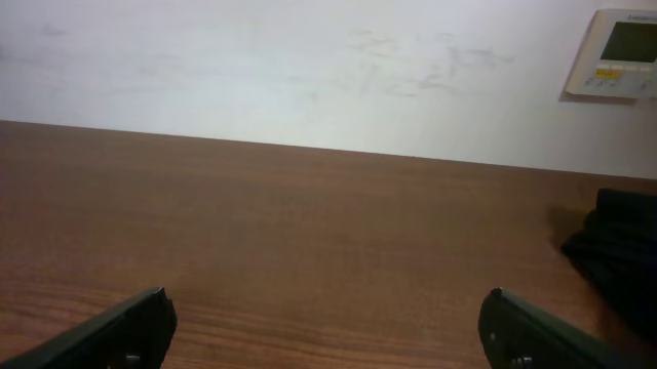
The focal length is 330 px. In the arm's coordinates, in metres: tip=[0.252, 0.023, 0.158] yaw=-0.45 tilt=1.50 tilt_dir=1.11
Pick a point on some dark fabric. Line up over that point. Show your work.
Dark fabric: at (610, 250)
Spot straight below the gripper: below the picture
Error right in the picture ≈ 0.314 m
Error up in the picture ≈ 0.210 m
Picture right, in the arm's axes = (cos(yaw), sin(yaw)) = (cos(-0.45), sin(-0.45)) = (0.900, -0.435)
Picture up, in the arm's axes = (-sin(yaw), cos(yaw)) = (0.435, 0.900)
Move = error right × picture right + error up × picture up = 0.314 × (0.900, -0.435) + 0.210 × (0.435, 0.900) = (0.374, 0.052) m
Target = tip + move = (0.252, 0.023) + (0.374, 0.052) = (0.626, 0.075) m
Distance to move = √(0.374² + 0.052²) = 0.378 m
Lined up to begin with (within 0.02 m)? 0.378 ≥ 0.02, so no
